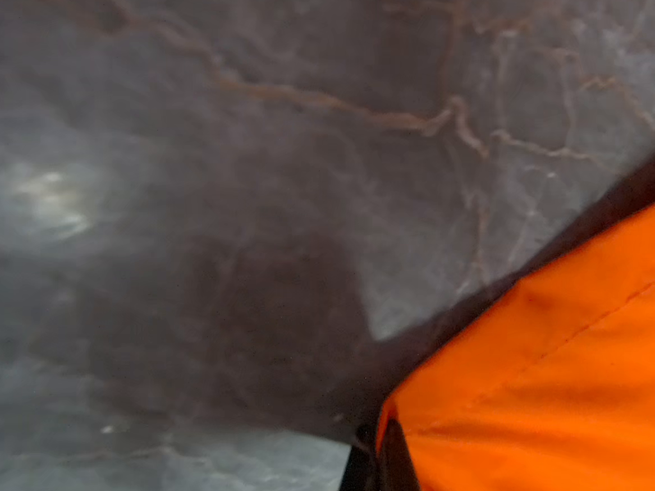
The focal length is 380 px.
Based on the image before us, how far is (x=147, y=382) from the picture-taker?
0.083 m

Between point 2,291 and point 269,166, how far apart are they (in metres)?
0.048

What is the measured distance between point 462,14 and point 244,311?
0.067 m

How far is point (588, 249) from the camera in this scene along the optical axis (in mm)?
86

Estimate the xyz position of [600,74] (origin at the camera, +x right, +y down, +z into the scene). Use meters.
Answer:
(0.058, -0.034, 0.071)

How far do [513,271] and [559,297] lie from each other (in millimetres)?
15

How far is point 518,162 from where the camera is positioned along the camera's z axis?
0.076 meters

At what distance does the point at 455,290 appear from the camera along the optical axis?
8.7 centimetres

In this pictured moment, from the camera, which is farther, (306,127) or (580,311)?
(580,311)

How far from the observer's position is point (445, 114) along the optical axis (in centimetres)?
7.0

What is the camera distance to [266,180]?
0.229ft

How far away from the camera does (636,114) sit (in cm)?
7.6

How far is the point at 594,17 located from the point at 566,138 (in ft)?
0.074

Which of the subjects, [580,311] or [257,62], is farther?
[580,311]

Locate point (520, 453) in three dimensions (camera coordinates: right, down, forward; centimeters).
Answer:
(5.5, 5.5, 10.2)

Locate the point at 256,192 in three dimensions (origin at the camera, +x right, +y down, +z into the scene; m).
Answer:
(-0.012, -0.009, 0.071)

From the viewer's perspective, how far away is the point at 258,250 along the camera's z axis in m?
0.075

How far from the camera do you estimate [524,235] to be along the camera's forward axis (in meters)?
0.084

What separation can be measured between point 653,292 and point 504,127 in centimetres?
6.2

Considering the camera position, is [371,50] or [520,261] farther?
[520,261]
